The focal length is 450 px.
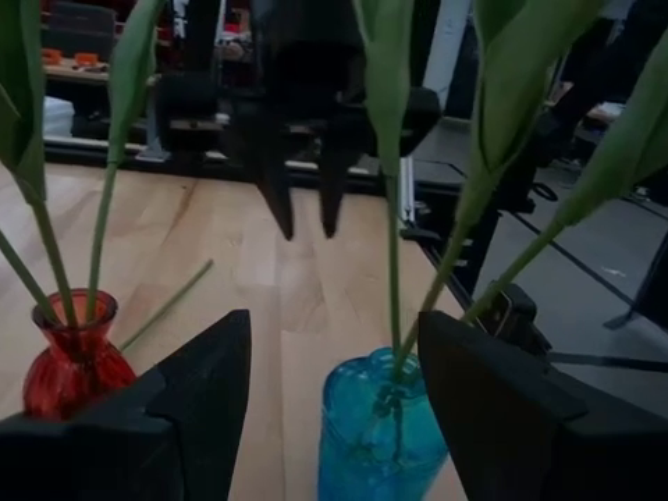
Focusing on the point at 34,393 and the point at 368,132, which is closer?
the point at 34,393

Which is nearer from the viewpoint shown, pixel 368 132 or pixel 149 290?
pixel 368 132

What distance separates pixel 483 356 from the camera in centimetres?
8.0

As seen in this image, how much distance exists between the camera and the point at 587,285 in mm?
2653

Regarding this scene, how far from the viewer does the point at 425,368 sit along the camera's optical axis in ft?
0.341

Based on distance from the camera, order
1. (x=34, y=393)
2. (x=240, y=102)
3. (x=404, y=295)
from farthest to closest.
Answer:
(x=404, y=295) > (x=240, y=102) > (x=34, y=393)

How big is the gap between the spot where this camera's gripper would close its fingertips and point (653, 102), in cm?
10.5

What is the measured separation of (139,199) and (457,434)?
64.0 centimetres

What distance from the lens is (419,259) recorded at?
593 mm

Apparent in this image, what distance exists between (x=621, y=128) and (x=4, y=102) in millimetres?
174

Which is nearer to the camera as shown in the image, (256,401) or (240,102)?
(240,102)

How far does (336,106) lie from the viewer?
0.983ft

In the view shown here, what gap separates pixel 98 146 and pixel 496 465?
2.862 ft

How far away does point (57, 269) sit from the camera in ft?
0.584

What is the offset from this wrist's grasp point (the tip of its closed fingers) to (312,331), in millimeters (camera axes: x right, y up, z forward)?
(-21, -54, 300)

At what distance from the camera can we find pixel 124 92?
18.5cm

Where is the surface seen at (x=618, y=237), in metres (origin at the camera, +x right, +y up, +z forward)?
(2.134, 0.099, 3.553)

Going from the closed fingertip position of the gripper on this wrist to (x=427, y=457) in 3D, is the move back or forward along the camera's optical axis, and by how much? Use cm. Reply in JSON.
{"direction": "forward", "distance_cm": 9.0}

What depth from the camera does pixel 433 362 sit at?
0.099 m

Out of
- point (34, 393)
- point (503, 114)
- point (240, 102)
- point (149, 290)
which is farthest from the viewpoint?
point (149, 290)

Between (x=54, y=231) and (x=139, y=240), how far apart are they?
0.099 meters

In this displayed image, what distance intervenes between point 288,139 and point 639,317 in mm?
2637

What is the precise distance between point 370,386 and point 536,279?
266.1cm

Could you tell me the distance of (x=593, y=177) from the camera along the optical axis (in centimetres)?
14.4

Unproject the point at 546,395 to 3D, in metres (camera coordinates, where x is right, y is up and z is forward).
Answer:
(0.030, -0.021, 0.067)

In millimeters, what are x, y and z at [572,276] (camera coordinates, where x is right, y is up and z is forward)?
(1393, -152, 2750)

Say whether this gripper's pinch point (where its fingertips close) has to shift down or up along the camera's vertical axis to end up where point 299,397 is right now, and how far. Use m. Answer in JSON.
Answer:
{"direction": "down", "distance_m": 0.088}
